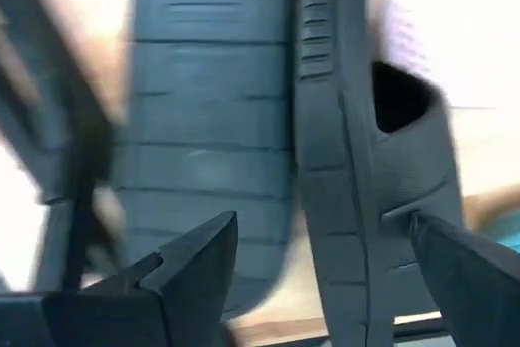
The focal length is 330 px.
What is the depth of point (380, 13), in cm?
15.0
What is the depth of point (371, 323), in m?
0.126
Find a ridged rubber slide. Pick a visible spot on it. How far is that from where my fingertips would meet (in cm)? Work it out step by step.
Where the fingertips would meet: pixel (327, 226), depth: about 11.0 cm
Ridged rubber slide: pixel (373, 150), depth: about 9.8 cm
Forward = object depth - fingertip depth = 9.8 - 11.0 = -1.2 cm
Right of the fingertips: about 1.3 cm
Down from the fingertips: about -2.5 cm
Distance = sqrt(forward^2 + right^2 + down^2) = sqrt((-1.2)^2 + 1.3^2 + (-2.5)^2) = 3.1 cm
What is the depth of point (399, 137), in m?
0.099
